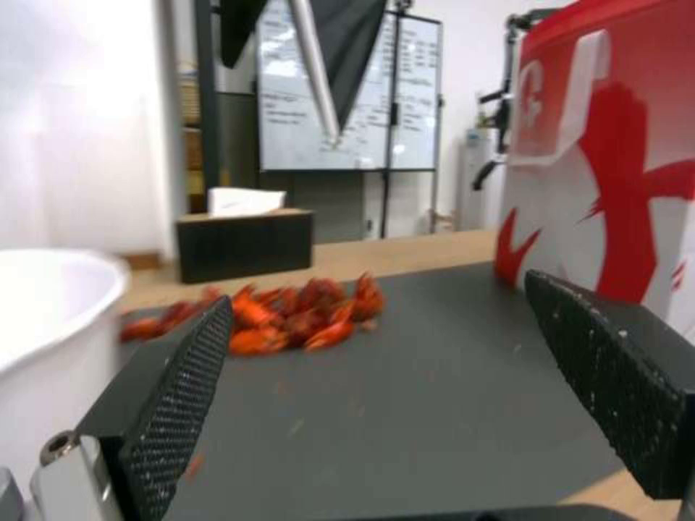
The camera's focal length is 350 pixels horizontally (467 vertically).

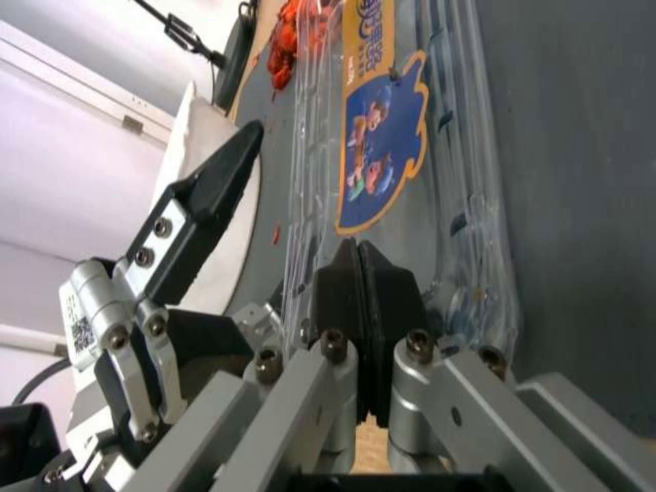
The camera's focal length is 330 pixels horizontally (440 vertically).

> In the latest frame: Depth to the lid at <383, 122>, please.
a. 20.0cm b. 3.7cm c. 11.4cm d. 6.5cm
a
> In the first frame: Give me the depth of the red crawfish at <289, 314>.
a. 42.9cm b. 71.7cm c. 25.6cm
a
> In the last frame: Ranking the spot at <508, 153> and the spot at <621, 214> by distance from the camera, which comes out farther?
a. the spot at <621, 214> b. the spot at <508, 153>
b
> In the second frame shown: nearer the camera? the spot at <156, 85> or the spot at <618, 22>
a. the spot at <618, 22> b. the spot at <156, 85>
a
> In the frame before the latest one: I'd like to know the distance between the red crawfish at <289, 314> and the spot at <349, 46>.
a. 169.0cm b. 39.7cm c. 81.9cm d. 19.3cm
c
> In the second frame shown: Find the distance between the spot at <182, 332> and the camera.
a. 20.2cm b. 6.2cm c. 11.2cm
a
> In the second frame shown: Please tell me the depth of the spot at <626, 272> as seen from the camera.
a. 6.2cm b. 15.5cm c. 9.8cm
c
